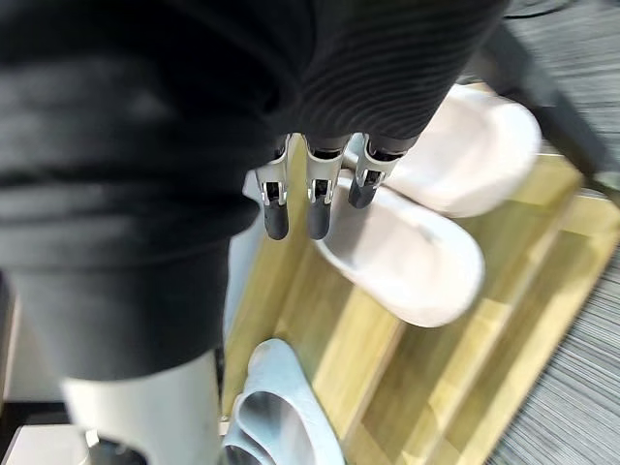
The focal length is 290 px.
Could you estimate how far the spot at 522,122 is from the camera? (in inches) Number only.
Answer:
8.3
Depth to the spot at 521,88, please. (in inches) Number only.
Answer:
8.3
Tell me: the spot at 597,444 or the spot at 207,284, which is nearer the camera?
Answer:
spot at 207,284
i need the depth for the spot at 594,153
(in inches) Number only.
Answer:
10.2
